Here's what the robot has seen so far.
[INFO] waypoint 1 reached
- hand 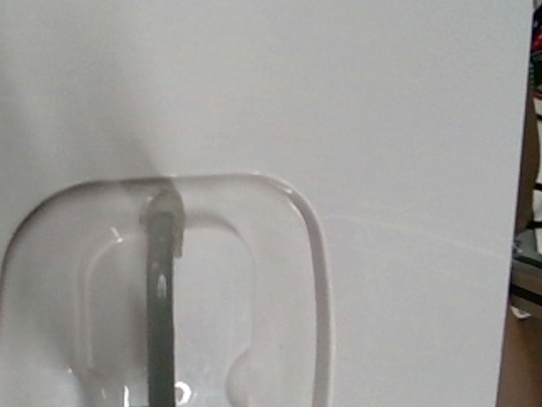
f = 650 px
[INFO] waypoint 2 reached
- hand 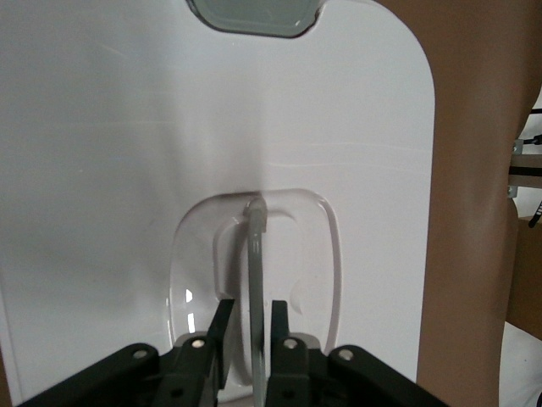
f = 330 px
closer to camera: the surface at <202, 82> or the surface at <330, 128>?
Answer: The surface at <202, 82>.
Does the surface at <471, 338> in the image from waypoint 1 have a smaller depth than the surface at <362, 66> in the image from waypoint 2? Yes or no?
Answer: No.
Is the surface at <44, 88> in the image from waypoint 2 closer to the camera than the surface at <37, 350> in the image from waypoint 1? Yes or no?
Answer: Yes.
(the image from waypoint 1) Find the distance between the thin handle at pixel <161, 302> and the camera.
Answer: 15.0cm.
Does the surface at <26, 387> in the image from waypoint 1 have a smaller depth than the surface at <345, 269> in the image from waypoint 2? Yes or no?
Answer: Yes.
